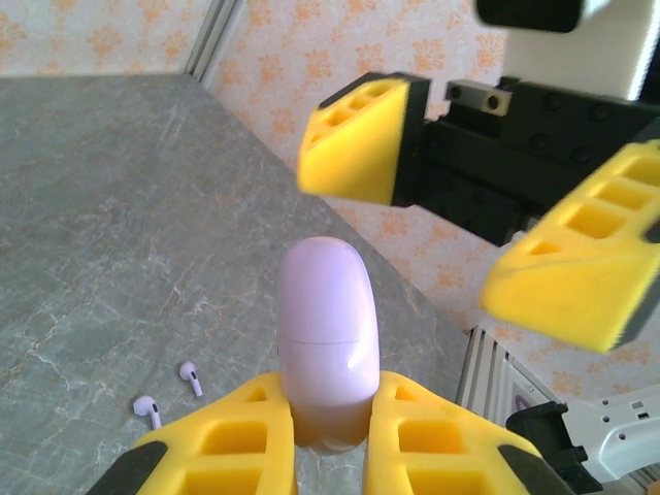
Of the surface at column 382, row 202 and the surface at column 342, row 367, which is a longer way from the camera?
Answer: the surface at column 382, row 202
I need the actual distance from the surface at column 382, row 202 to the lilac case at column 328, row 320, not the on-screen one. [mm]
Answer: 126 mm
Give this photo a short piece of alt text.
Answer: A robot gripper holding a lilac case near two earbuds on a grey table.
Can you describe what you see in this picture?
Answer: Yellow gripper fingers hold a lilac earbud case above a grey marbled tabletop where two matching earbuds lie, with another yellow-fingered gripper on the right and floral wallpaper behind.
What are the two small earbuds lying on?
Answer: The grey marbled tabletop
